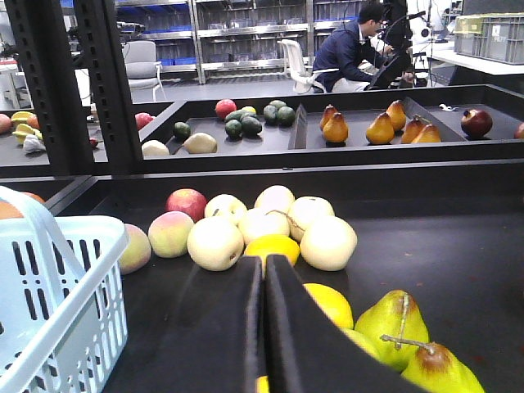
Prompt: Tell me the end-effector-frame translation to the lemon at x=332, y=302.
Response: Right by 8.2 cm, then down by 21.4 cm, then forward by 27.4 cm.

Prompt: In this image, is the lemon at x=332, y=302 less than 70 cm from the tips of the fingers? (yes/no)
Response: Yes.

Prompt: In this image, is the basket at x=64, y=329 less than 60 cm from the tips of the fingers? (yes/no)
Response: Yes.

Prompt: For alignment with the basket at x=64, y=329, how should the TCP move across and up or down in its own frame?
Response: Left by 15.1 cm, then down by 14.8 cm.

